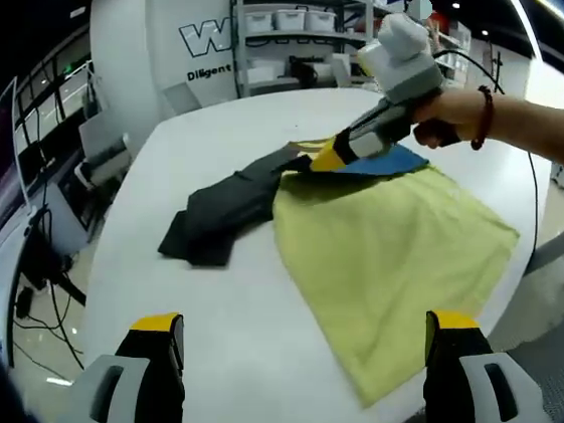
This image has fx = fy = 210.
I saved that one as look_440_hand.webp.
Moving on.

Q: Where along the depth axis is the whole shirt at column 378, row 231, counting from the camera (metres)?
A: 0.242
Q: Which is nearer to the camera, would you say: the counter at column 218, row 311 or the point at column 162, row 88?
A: counter at column 218, row 311
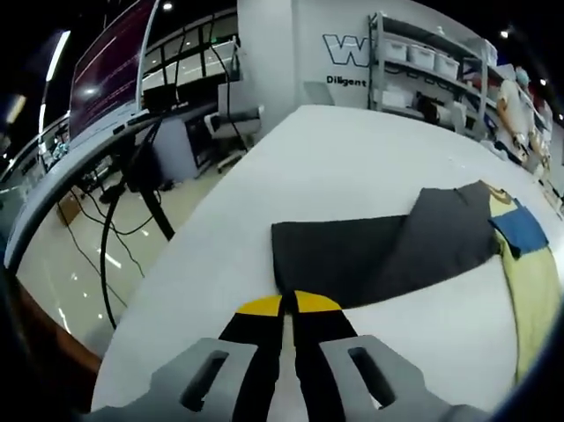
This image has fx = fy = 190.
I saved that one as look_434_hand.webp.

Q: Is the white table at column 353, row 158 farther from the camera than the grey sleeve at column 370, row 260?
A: yes
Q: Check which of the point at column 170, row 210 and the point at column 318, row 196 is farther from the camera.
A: point at column 170, row 210
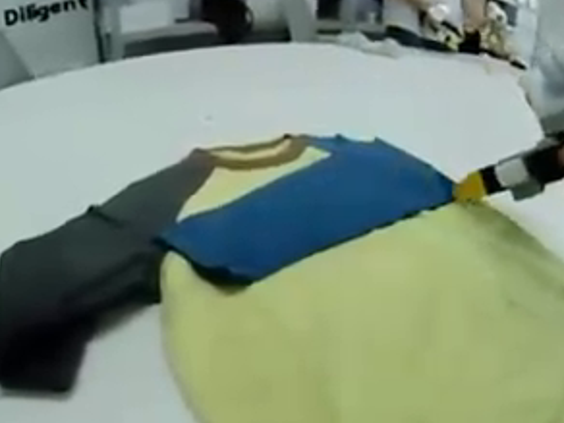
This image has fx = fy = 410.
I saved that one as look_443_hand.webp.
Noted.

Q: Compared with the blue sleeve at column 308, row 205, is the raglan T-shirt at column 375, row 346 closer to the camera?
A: yes
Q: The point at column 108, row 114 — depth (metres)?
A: 0.588
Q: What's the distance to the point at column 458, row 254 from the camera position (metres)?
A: 0.329
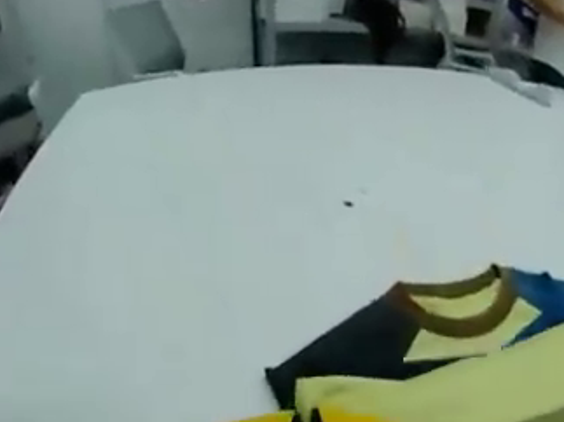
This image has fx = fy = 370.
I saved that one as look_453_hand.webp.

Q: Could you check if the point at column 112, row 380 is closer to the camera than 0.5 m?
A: yes
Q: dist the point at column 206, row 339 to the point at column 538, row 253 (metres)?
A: 0.377
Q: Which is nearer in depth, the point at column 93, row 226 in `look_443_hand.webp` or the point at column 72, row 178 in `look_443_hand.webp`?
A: point at column 93, row 226 in `look_443_hand.webp`
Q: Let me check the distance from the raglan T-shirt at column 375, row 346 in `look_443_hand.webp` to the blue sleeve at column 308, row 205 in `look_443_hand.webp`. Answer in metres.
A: 0.155
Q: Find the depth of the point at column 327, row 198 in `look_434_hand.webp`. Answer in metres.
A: 0.218
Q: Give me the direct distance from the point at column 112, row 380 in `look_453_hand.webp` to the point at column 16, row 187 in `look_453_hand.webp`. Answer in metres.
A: 0.414
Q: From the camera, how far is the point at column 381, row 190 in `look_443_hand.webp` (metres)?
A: 0.403
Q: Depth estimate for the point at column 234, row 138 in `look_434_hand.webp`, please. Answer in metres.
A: 2.007
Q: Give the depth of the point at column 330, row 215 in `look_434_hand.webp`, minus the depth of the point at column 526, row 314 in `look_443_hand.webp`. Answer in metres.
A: -0.076
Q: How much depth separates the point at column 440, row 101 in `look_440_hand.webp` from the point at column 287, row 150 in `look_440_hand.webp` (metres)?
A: 0.284
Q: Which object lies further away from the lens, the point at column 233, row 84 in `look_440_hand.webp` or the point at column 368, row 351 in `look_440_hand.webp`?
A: point at column 233, row 84 in `look_440_hand.webp`
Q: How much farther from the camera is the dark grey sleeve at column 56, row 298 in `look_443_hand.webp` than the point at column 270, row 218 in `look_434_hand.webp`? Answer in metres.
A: 0.041
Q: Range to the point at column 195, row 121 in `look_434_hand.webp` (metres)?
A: 1.524
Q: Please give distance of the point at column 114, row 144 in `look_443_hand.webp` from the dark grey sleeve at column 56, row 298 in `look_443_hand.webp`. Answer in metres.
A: 0.292
